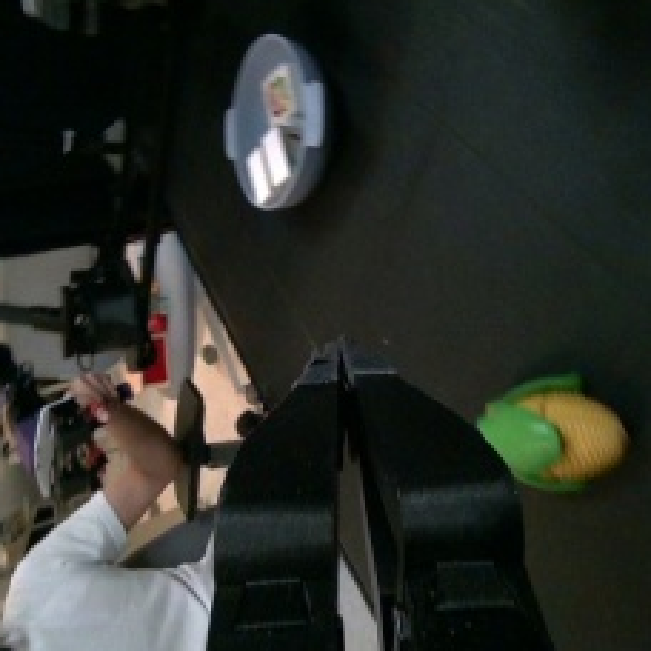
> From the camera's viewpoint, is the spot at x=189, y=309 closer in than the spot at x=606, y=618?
no
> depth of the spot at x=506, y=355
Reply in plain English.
Around 0.31 m.
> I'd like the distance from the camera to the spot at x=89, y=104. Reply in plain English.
0.81 m.
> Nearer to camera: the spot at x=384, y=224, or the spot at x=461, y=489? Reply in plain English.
The spot at x=461, y=489, by the look of it.
